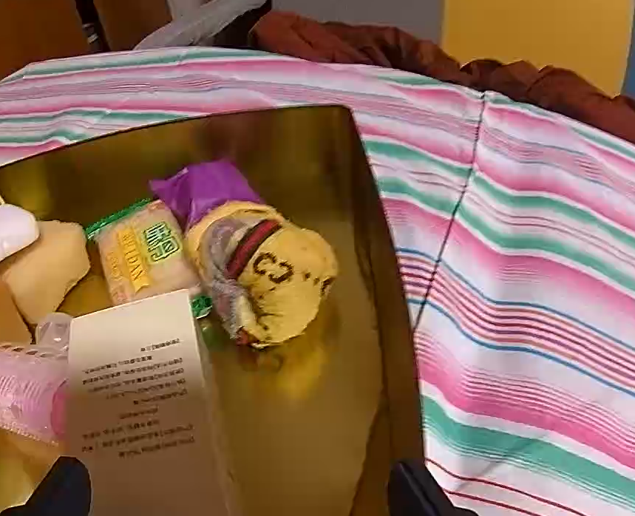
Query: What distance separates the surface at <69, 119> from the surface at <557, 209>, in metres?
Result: ~0.464 m.
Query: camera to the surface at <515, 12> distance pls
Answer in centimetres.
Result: ~72.7 cm.
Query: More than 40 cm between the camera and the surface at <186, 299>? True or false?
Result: False.
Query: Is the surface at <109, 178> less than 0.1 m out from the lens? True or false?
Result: False.
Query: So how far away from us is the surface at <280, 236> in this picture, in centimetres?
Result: ~19.3 cm.
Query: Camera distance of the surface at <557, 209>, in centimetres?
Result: ~28.3 cm.
